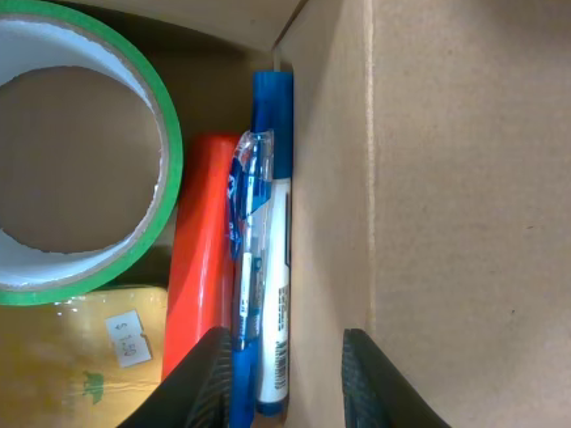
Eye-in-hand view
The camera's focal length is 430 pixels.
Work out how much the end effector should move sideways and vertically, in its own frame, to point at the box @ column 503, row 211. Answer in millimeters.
Right: 53mm, up: 24mm

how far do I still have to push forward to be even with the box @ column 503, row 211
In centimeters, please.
2.1cm

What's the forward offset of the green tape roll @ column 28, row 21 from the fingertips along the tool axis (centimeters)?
6.1cm

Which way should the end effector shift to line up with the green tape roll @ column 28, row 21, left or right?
Left

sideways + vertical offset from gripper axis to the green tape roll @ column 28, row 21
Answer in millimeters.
Left: 77mm, up: 65mm

